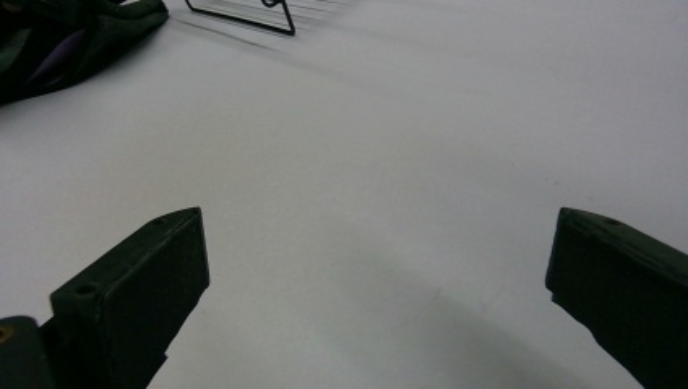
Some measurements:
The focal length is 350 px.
### Looking at this photo, is point x=116, y=38 or point x=218, y=81 farther from where the picture was taken?
Point x=116, y=38.

### Less than 400mm from the camera: is that where point x=683, y=151 is? Yes or no?
Yes.

### Would you say point x=442, y=279 lies more than 94mm from where the camera is? Yes or no?
Yes.

### the depth at point x=568, y=321?
130mm.

